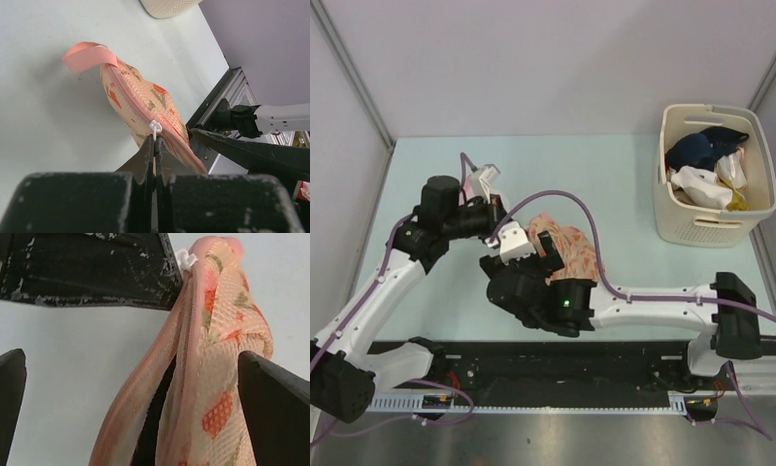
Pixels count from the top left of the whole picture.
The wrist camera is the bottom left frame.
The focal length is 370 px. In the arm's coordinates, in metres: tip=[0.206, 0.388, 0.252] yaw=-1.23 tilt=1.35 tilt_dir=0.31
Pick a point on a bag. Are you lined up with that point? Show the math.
Bag: pixel (214, 410)
Spot straight below the gripper: (90, 436)
Error right in the picture ≈ 0.041 m
Error up in the picture ≈ -0.019 m (measured in the arm's xy plane; from this camera angle, the point appears above the landing spot)
Picture right, in the arm's axes = (cos(yaw), sin(yaw)) = (cos(-1.23), sin(-1.23)) = (0.334, -0.942)
Picture up, in the arm's axes = (-sin(yaw), cos(yaw)) = (0.942, 0.334)
Move = error right * picture right + error up * picture up = 0.041 * (0.334, -0.942) + (-0.019) * (0.942, 0.334) = (-0.004, -0.045) m
New position = tip + move = (0.206, 0.388) + (-0.004, -0.045) = (0.202, 0.343) m
Distance to move = sqrt((-0.004)^2 + (-0.045)^2) = 0.045 m
Lined up (within 0.02 m)? 0.045 >= 0.02, so no
